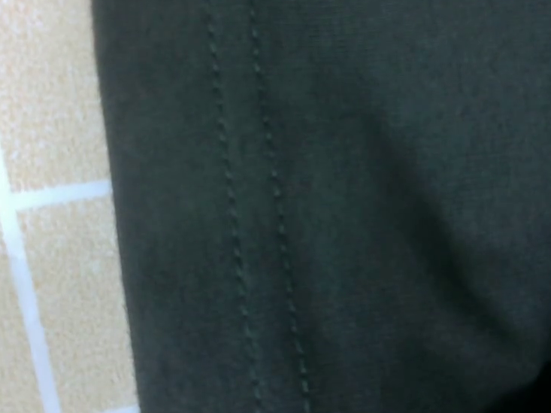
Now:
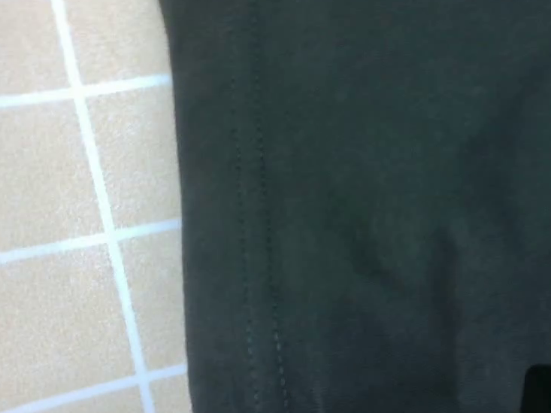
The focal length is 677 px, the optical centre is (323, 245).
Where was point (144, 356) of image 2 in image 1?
[60, 397]
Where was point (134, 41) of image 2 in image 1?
out of view
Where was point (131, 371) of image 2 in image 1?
out of view
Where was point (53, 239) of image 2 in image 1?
out of view
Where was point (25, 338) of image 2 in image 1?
out of view
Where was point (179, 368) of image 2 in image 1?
out of view
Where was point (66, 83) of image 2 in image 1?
out of view
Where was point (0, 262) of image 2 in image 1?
out of view
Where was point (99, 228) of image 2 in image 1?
out of view
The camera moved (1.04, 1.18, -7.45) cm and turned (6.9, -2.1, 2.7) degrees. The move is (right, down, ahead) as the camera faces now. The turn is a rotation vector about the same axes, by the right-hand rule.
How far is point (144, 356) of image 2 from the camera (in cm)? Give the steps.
Same point in image 1: (60, 397)
Lens distortion: small
Corrected for the turn = (60, 397) rotated by (-6.9, 2.1, -2.7) degrees = (89, 495)
Shift in y = 495 - 356 = 139 px
Pixels from centre = 495 - 245 = 250 px
Depth = (focal length * move down - pixels from centre * move ahead) / shift = (677 * 1.18 - 250 * (-7.45)) / 139 = (798.86 - (-1862.5)) / 139 = 2661.36 / 139 = 19.1 cm
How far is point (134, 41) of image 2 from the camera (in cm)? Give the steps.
Same point in image 1: out of view, so can't triangulate
Estimated depth ~ 19.2 cm
